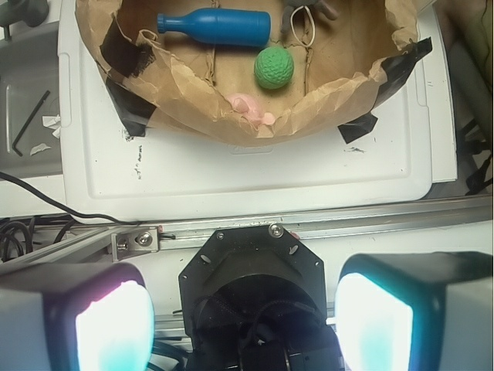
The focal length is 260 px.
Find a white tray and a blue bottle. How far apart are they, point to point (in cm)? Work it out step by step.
White tray: at (232, 171), depth ≈ 28.4 cm
Blue bottle: at (220, 26), depth ≈ 25.9 cm
Offset in the image plane ≈ 15.0 cm
Depth offset = 28.4 - 25.9 = 2.5 cm
Distance = √(offset in the image plane² + depth offset²) = √(15.0² + 2.5²) = 15.2 cm
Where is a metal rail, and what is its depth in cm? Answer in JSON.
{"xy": [309, 224], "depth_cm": 27.9}
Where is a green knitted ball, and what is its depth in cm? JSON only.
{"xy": [274, 67], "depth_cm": 26.2}
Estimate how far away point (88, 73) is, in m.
0.29
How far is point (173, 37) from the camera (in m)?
0.29
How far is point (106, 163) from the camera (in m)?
0.29
